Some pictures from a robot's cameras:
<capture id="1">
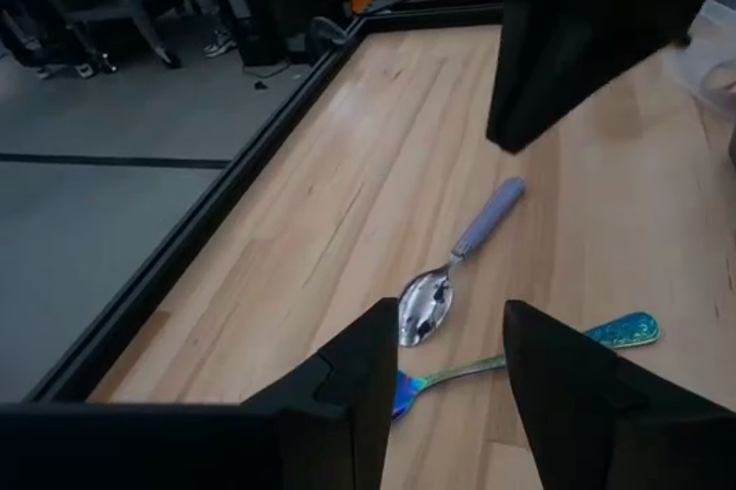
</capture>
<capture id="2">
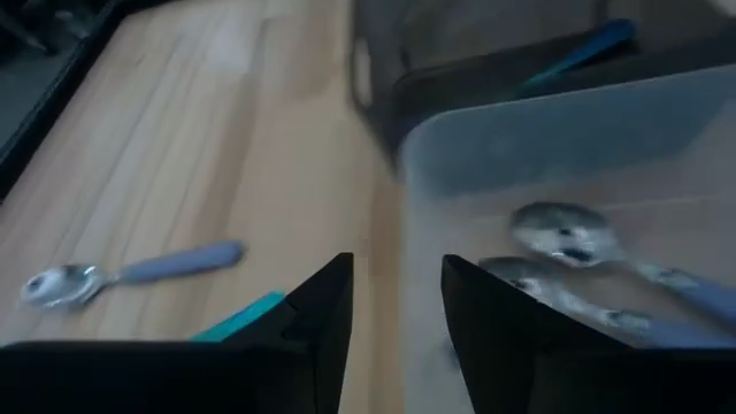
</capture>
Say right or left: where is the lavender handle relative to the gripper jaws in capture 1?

Right.

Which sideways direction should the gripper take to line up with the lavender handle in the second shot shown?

Left.

